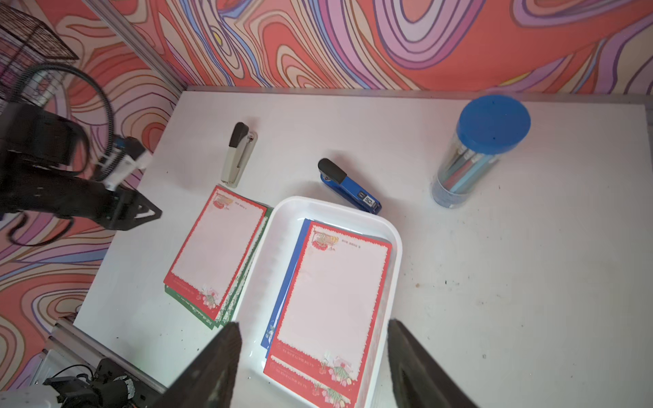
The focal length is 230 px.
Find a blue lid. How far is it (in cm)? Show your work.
Location: (494, 122)
Edge pixels: (484, 153), (503, 95)
Span in the image = sqrt((503 - 484)^2 + (153 - 95)^2) = 61 px
True span ≈ 6.9 cm
Distance = focal length * true span / span in the image = 230 * 6.9 / 61 = 26.0 cm
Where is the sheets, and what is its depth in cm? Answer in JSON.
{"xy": [339, 282], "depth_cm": 44.5}
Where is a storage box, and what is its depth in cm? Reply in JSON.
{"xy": [397, 247], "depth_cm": 37.5}
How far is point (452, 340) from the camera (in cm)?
37.0
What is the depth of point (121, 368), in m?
0.509
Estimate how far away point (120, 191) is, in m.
0.388
